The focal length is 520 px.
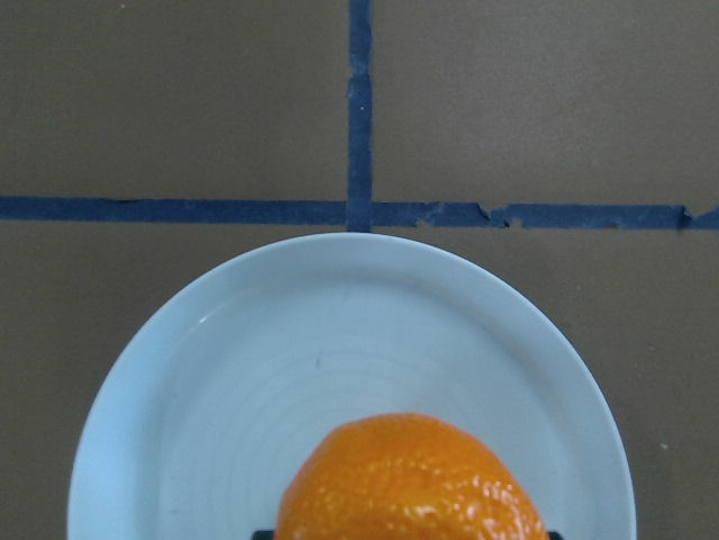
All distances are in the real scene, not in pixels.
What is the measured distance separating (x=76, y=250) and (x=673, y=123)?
0.799ft

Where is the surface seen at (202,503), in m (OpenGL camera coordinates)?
(-0.058, -0.086, -0.189)

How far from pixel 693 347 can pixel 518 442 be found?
0.076 metres

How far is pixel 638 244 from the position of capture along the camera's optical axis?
0.200m

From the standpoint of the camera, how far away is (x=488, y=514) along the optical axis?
0.447 ft

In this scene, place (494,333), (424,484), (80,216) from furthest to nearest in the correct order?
(80,216)
(494,333)
(424,484)

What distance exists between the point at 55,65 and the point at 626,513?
278 millimetres

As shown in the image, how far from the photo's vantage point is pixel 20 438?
0.198 meters

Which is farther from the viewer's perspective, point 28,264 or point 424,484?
point 28,264

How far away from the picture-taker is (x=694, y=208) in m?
0.201

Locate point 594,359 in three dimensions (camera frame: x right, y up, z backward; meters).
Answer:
(0.088, -0.034, -0.194)

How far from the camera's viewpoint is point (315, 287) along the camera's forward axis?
0.633ft

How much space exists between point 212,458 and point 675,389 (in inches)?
6.80

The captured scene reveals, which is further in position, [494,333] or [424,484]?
[494,333]

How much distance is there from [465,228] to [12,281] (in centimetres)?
18.1

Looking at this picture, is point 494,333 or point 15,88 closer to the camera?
point 494,333

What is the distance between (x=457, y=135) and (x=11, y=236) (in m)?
0.185

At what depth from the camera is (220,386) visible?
19.3 centimetres

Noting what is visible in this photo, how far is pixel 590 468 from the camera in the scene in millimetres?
181

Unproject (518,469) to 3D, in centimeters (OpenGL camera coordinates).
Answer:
(5.7, -7.2, -18.7)

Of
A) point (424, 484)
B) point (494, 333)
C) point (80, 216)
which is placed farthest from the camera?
point (80, 216)

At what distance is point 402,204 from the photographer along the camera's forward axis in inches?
8.10

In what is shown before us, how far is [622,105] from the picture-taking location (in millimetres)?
208
